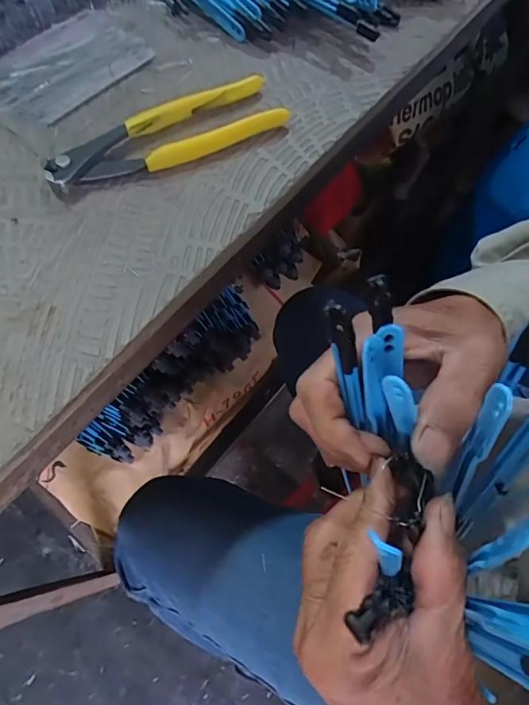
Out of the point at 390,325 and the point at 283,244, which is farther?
the point at 283,244

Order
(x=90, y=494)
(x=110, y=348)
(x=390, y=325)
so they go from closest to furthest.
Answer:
1. (x=390, y=325)
2. (x=110, y=348)
3. (x=90, y=494)

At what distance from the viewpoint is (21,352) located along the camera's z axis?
249 millimetres

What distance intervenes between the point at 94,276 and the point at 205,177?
101 mm

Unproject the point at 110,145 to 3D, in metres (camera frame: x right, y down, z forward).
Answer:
(-0.104, -0.140, 0.300)

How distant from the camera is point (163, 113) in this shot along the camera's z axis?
30.5cm

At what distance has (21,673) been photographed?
2.644 ft

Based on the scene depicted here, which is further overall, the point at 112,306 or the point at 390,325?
the point at 112,306

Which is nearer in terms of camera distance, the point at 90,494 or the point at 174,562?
the point at 174,562

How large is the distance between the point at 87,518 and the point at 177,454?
18.4 centimetres

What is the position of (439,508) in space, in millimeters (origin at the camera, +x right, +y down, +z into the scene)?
(73, 65, 184)

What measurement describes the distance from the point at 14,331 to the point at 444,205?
1.340 meters

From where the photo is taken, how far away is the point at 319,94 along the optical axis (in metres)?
0.329

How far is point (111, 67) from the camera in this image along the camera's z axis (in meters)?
0.331

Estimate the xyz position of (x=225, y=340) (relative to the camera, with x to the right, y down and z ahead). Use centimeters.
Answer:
(-6.5, -1.9, 73.6)

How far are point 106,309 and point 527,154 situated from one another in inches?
23.30

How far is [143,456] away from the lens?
2.589ft

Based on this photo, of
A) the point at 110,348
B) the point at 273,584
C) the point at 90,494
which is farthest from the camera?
the point at 90,494

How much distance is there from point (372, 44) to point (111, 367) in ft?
1.031

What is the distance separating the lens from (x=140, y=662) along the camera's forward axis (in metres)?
0.825

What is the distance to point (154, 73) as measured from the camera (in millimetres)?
337

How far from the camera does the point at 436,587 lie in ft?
0.571

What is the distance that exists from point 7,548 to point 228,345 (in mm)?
606
